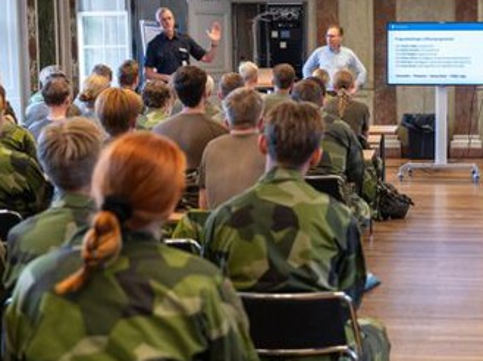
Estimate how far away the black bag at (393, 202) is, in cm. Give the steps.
Opposite edges: (387, 181), (387, 220)
True span ≈ 31.4 cm
Span in pixels = 220 - 181 = 39 px
Focal length ≈ 1210 px
Depth = focal length · true span / span in pixels = 1210 · 31.4 / 39 = 974.2 cm
